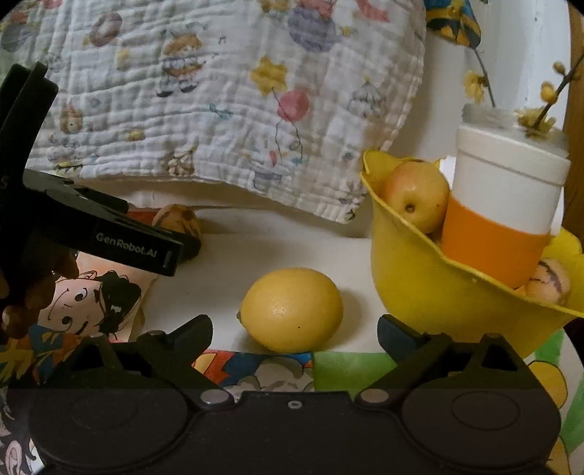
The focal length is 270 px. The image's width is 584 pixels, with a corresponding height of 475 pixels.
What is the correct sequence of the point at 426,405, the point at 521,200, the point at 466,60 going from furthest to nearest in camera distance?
the point at 466,60 > the point at 521,200 > the point at 426,405

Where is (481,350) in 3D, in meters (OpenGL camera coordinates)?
(0.059, -0.031, -0.067)

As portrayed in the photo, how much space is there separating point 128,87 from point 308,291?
0.224 meters

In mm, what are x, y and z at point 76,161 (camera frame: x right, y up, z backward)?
(-215, 89, -192)

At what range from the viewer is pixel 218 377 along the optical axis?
15.0 cm

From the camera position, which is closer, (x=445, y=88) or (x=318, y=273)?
(x=318, y=273)

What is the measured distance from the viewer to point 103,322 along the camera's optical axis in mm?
171

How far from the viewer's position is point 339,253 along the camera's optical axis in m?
0.270

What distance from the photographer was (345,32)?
0.152 metres

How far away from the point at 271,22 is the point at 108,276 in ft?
0.847

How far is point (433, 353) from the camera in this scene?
0.073 m

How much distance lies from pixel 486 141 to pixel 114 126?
0.282m

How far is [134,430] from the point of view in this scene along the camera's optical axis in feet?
0.123

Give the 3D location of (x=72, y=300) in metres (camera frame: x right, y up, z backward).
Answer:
(-0.200, -0.043, -0.181)

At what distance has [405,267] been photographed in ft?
0.486

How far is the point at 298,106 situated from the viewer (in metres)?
0.191

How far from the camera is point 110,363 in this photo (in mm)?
58

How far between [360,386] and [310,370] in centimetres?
3.4

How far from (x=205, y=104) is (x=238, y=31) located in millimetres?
66

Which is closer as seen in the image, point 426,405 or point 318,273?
point 426,405

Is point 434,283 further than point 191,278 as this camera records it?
No

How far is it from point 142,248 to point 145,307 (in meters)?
0.079

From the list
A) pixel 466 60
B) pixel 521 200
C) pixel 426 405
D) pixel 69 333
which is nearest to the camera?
pixel 426 405
